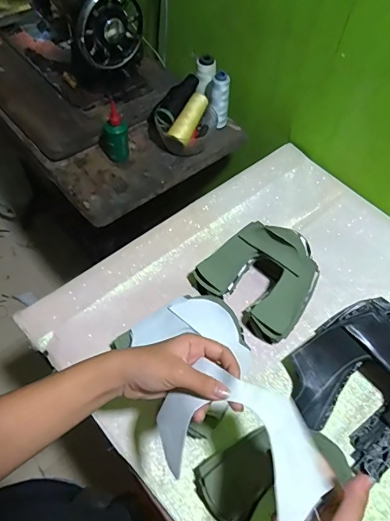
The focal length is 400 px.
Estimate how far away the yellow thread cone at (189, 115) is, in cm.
79.6
